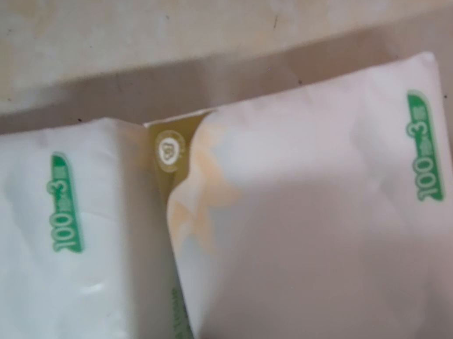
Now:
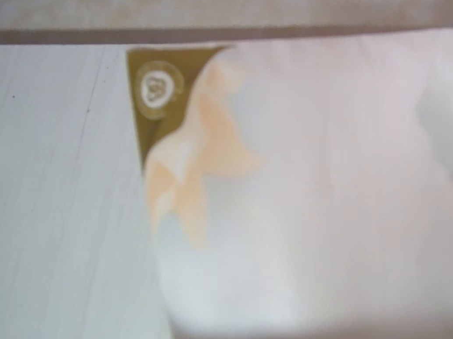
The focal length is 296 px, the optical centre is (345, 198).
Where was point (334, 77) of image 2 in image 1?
moved
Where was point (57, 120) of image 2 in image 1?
out of view
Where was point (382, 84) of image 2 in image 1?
moved
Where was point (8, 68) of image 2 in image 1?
out of view
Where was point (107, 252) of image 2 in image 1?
out of view
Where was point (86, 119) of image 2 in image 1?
out of view
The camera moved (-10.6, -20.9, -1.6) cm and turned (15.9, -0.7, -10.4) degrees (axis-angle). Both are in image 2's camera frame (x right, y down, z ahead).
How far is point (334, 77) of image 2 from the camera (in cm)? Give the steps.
In image 1: it moved, so can't triangulate
Depth ≈ 6.2 cm
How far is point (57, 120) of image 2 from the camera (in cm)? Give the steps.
In image 1: out of view, so can't triangulate
Depth ≈ 16.7 cm
